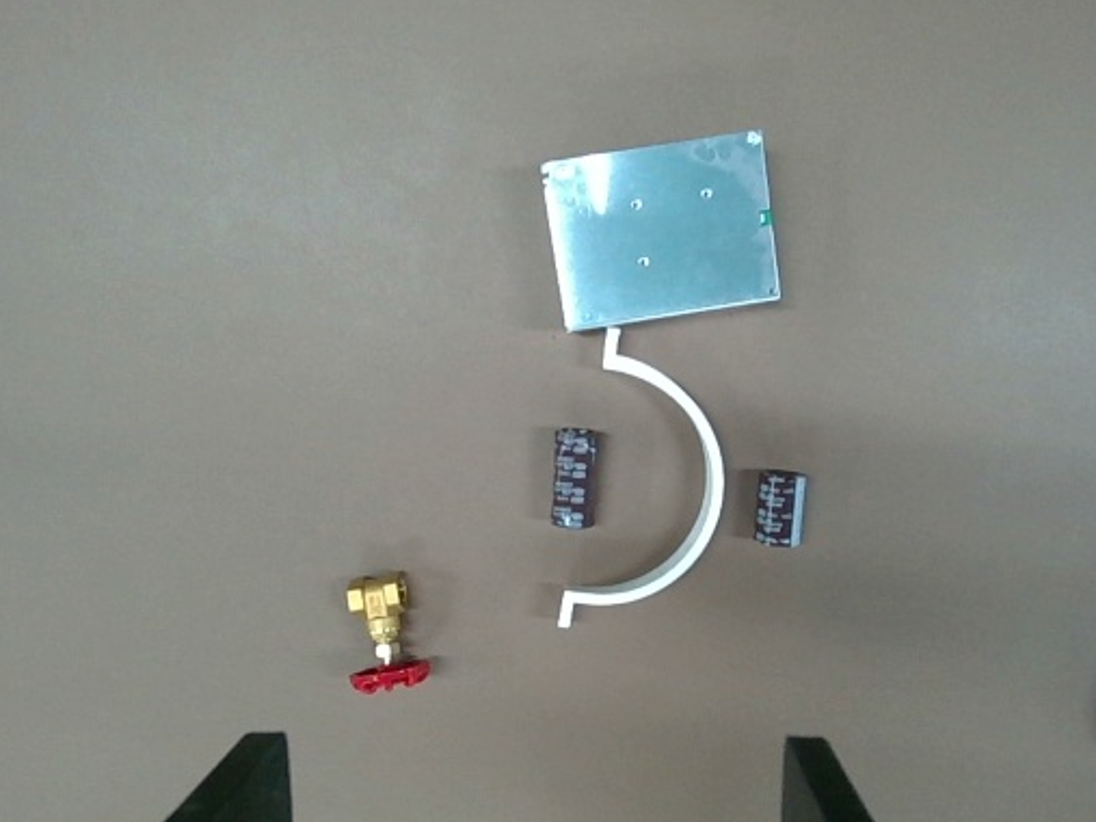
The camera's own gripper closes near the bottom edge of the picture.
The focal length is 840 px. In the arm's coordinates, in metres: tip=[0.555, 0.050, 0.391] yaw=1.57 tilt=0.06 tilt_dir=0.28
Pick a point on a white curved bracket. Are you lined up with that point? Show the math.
White curved bracket: pixel (656, 580)
Where the gripper would land: (563, 480)
Gap right in the image ≈ 0.059 m
Gap up in the image ≈ -0.068 m
Image right, in the arm's axes = (cos(yaw), sin(yaw)) = (cos(1.57), sin(1.57)) = (0.001, 1.000)
Image up, in the arm's axes = (-sin(yaw), cos(yaw)) = (-1.000, 0.001)
Move = gap right × image right + gap up × image up = 0.059 × (0.001, 1.000) + (-0.068) × (-1.000, 0.001) = (0.068, 0.059) m
Target = tip + move = (0.555, 0.050) + (0.068, 0.059) = (0.623, 0.109) m
Distance to move = √(0.068² + 0.059²) = 0.090 m
Lined up (within 0.02 m)? 0.090 ≥ 0.02, so no
